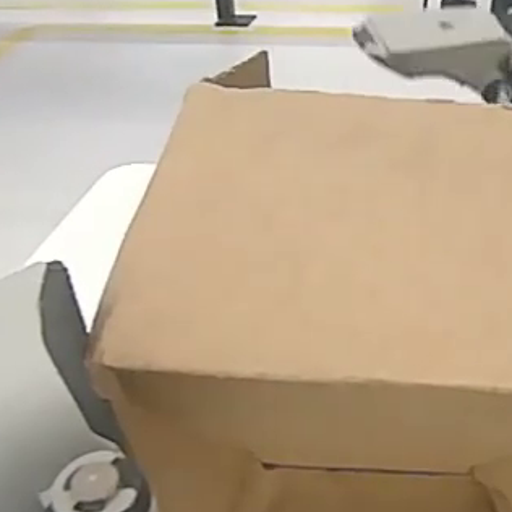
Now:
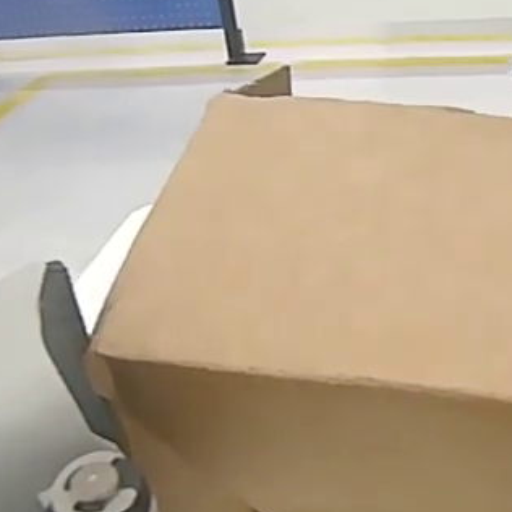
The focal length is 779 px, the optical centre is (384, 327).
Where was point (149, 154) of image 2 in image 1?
[132, 114]
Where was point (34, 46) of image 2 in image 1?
out of view
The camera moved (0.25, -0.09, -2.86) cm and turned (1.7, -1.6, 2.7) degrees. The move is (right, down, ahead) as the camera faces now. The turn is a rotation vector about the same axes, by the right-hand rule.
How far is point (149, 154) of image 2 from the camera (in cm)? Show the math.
In image 1: (132, 114)
Lens distortion: small
Without the rotation = (132, 114) rotated by (-1.7, 1.6, -2.7) degrees = (149, 152)
Shift in y = 152 - 154 = -2 px, too small to triangulate
Estimated depth ≈ 242.2 cm
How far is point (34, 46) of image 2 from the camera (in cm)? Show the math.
In image 1: out of view, so can't triangulate
Estimated depth ≈ 327.1 cm
